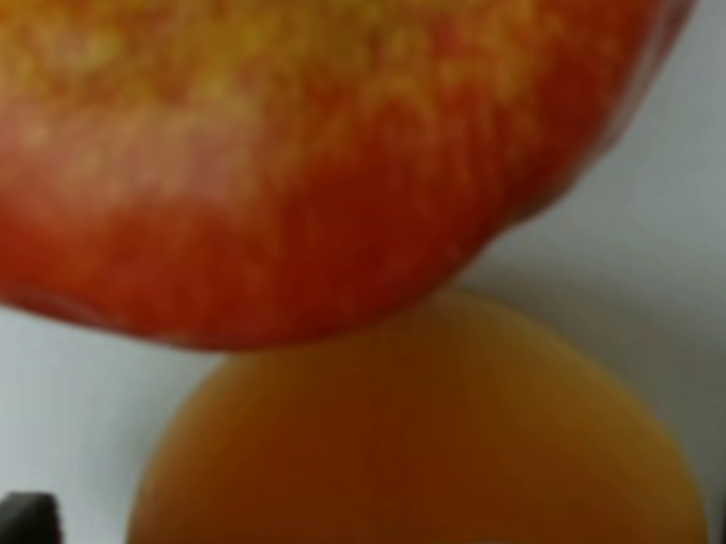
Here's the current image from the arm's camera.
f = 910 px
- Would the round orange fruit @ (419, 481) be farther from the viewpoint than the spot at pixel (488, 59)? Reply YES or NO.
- YES.
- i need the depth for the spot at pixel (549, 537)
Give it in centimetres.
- 8.2 cm.
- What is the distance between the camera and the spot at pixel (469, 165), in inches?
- 2.1 in.
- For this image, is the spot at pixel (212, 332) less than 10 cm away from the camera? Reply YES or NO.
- YES.
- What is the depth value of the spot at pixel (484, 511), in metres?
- 0.083 m.
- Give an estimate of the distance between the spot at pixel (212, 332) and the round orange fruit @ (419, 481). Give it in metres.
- 0.034 m.
